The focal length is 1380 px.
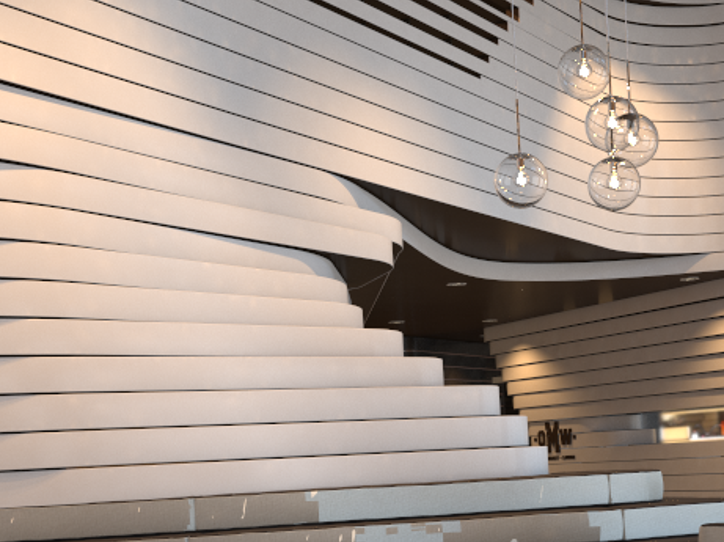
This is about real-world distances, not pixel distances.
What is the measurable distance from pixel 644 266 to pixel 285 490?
24.1 feet

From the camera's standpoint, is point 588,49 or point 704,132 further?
point 704,132

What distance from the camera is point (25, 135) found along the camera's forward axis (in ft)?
22.4

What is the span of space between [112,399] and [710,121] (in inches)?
325

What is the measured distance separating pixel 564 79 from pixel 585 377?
12.0m

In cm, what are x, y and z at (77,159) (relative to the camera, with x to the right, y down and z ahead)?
(-139, -53, 707)

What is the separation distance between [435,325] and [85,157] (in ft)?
34.7

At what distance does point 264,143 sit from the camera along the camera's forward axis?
8403 mm

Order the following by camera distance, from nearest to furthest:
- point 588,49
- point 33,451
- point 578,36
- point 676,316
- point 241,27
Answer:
point 588,49 < point 33,451 < point 241,27 < point 578,36 < point 676,316

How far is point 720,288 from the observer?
548 inches

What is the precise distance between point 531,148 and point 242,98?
387cm

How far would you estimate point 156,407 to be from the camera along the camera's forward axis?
22.7ft

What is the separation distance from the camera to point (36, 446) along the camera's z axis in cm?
665

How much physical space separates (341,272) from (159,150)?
7.62 ft

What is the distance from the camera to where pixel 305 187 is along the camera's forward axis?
8721 mm

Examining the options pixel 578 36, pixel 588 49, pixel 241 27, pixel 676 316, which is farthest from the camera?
pixel 676 316

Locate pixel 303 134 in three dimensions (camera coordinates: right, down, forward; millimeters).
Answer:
(-347, -821, 8760)

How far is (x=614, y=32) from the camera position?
520 inches

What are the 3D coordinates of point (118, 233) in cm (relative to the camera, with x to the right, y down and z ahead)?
(-123, -18, 723)

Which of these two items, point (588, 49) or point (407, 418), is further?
point (407, 418)

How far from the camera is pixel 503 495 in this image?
23.2 feet

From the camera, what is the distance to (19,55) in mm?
6842

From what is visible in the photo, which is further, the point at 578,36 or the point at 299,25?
the point at 578,36
